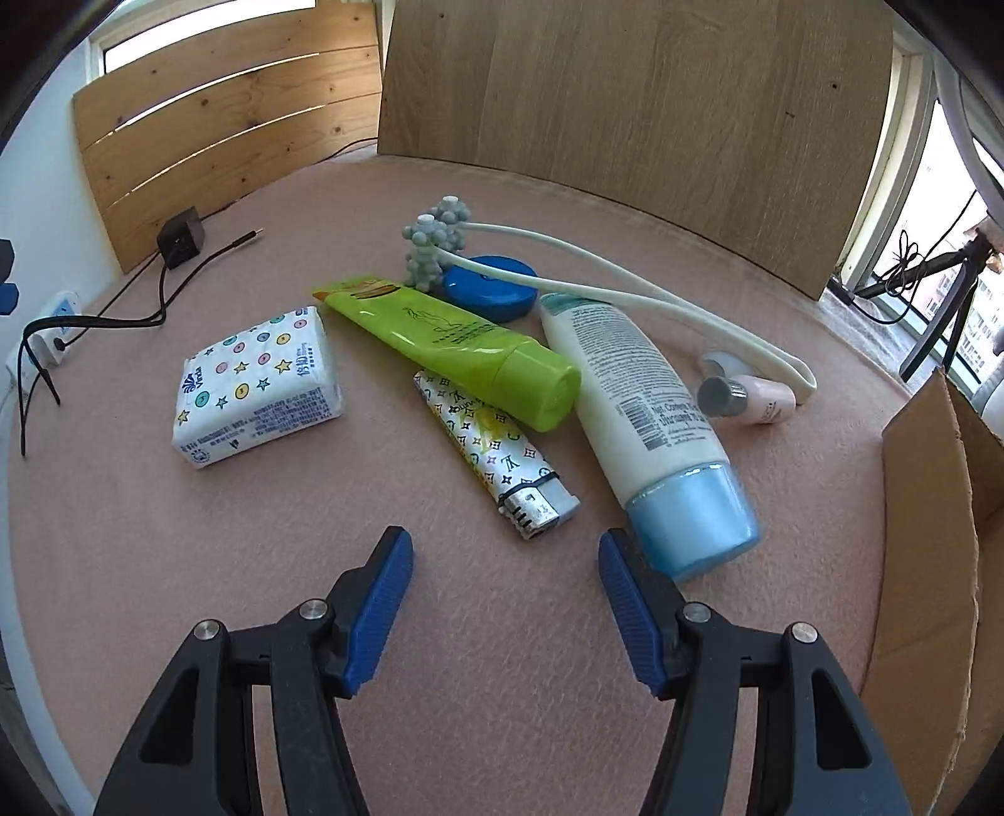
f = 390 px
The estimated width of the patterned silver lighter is 2.2 cm.
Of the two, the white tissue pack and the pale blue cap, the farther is the white tissue pack.
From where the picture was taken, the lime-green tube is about 14.0 cm away.
